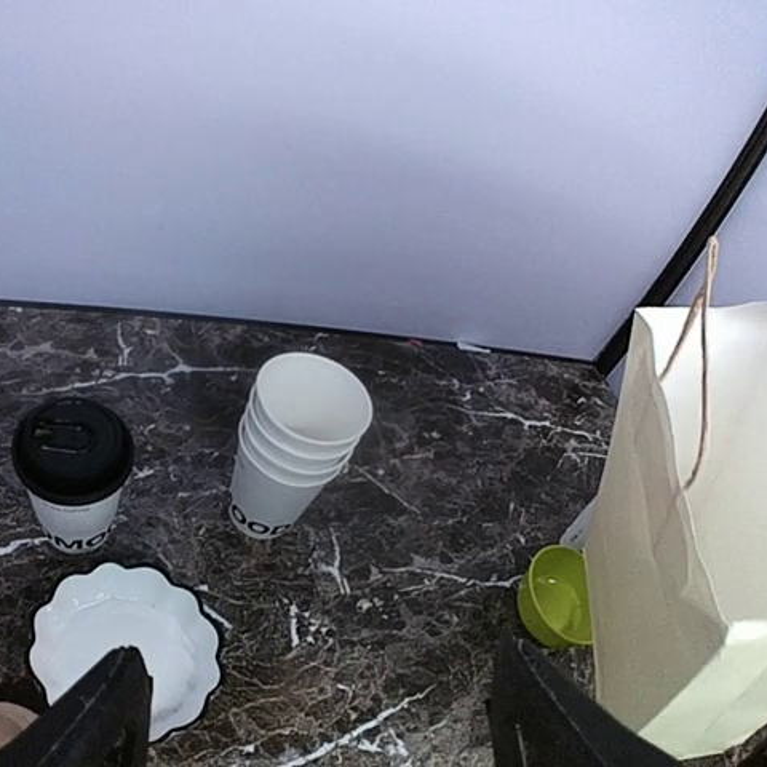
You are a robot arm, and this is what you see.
**Question:** If the photo is rotated 180 degrees, on which side of the white paper cup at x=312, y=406 does the lid appear, right or left?
[1] left
[2] right
**Answer:** [2] right

**Question:** If my eyes are on the lid and I'm where the camera is, should I glance left or right to spot the white paper cup?
[1] left
[2] right
**Answer:** [2] right

